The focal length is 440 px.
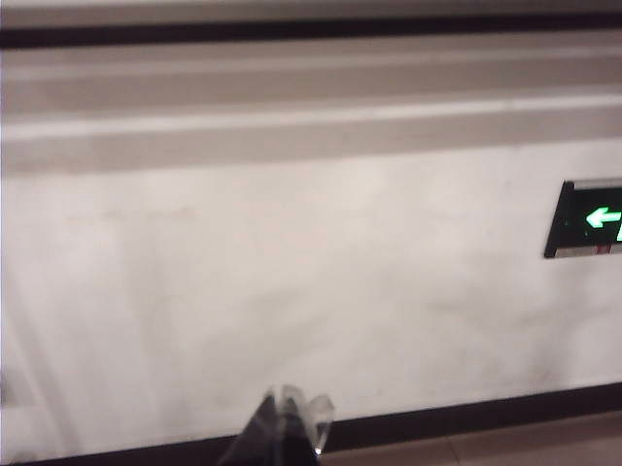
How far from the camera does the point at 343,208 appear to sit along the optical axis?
39.3 centimetres

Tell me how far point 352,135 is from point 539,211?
20.6 centimetres

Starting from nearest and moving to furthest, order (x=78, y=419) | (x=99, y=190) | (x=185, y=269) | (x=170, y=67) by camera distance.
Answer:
1. (x=170, y=67)
2. (x=99, y=190)
3. (x=185, y=269)
4. (x=78, y=419)

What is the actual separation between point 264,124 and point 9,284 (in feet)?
0.863

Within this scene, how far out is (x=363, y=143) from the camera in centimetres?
36.3

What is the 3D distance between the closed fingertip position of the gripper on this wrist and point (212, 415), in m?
0.465

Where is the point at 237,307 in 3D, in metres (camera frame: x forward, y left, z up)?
(0.434, 0.080, -0.072)

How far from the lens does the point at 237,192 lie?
370mm

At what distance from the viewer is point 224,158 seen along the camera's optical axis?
35.2 cm

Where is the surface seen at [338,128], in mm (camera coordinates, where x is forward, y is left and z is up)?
(353, -16, 85)

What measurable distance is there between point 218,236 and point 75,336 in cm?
17.6

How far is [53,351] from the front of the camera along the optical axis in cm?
43.0

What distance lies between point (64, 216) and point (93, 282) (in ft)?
0.227

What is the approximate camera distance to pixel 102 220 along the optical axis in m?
0.365

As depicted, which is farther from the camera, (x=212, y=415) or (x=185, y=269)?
(x=212, y=415)

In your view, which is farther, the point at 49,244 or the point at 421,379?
the point at 421,379

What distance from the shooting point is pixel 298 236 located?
15.80 inches

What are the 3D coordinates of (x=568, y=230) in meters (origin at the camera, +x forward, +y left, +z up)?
(0.443, -0.248, 0.004)

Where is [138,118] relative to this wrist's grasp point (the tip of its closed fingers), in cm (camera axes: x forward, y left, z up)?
(23.1, 12.4, 12.3)

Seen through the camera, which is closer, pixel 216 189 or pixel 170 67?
pixel 170 67

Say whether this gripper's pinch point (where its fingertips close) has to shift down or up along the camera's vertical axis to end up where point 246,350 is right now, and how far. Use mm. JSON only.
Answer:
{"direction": "down", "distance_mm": 86}

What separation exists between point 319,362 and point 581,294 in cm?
30.4

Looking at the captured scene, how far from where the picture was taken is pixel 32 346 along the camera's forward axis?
423 millimetres

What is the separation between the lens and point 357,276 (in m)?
0.436

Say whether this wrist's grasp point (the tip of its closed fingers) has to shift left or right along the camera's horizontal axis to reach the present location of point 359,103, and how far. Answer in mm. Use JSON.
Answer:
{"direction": "right", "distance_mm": 40}

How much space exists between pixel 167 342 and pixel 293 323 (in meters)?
0.127

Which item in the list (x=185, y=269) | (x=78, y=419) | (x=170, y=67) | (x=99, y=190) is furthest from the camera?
(x=78, y=419)
